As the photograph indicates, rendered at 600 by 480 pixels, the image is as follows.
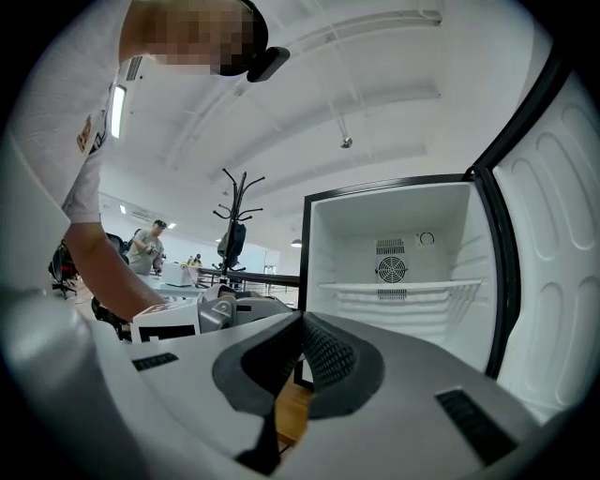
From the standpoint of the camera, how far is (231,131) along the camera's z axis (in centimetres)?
241.7

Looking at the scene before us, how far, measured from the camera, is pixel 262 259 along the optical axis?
5133mm

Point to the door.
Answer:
(553, 234)

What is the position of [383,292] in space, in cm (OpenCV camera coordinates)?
(27.4, 17.4, 41.5)

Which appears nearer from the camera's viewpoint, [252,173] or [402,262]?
[402,262]

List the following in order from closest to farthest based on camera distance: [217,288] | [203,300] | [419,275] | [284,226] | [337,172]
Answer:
[203,300] < [217,288] < [419,275] < [337,172] < [284,226]

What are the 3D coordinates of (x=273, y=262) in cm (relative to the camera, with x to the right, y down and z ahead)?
(-105.4, 89.5, 528.1)

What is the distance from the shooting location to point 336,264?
1.547 feet

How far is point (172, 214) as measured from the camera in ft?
12.180

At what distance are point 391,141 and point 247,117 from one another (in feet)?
10.011

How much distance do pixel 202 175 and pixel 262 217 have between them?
8.028 ft

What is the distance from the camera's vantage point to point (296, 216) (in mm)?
5311

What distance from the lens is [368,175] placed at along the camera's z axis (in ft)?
11.242

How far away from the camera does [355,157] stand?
9.777ft

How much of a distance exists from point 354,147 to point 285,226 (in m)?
3.787

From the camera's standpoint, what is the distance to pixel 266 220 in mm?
5217

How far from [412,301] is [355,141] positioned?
334.3cm

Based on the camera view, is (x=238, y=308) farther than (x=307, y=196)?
No
